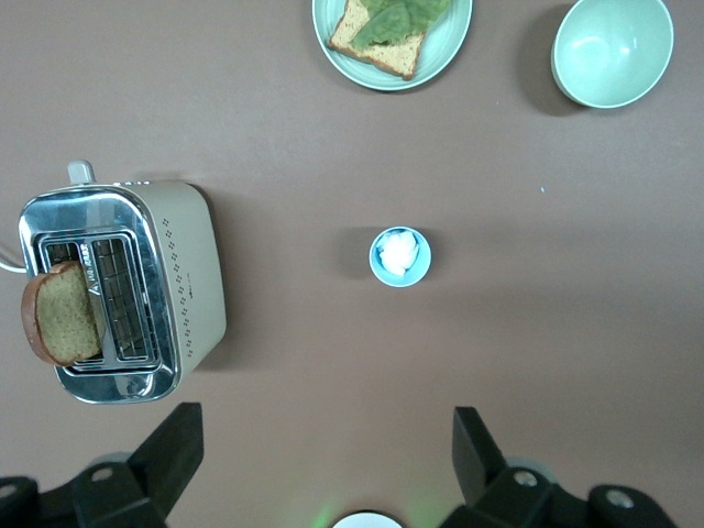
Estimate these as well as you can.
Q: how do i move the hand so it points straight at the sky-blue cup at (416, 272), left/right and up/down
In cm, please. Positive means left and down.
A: (-9.1, -2.2)
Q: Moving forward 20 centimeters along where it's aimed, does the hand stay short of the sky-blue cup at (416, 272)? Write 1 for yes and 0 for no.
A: 1
